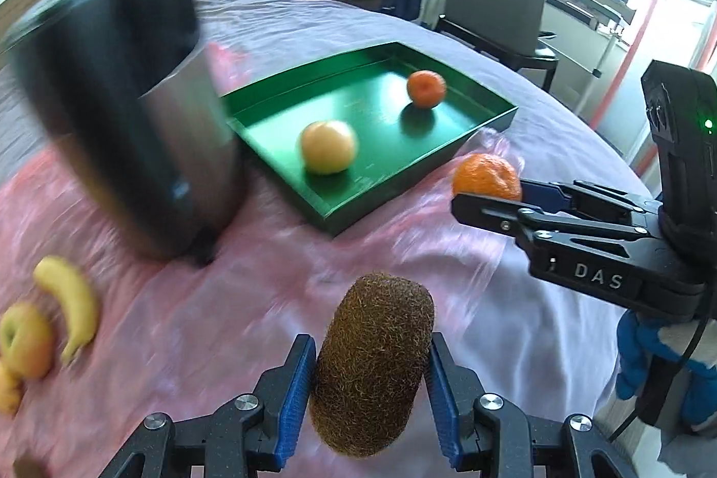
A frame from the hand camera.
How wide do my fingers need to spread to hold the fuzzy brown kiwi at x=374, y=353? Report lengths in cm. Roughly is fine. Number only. 3
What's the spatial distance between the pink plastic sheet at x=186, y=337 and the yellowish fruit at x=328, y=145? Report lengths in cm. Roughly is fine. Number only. 19
